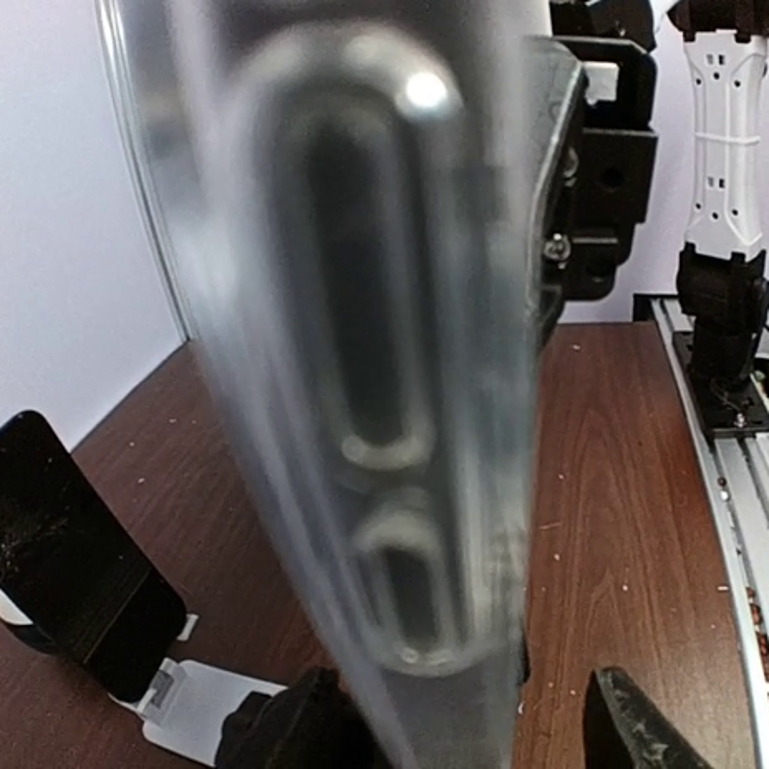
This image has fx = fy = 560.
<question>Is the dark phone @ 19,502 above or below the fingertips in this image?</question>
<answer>above</answer>
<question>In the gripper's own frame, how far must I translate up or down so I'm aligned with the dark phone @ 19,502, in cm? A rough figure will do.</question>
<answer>4 centimetres down</answer>
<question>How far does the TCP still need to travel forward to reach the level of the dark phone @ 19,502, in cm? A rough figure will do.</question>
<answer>9 centimetres</answer>
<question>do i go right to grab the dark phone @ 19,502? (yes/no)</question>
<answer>no</answer>
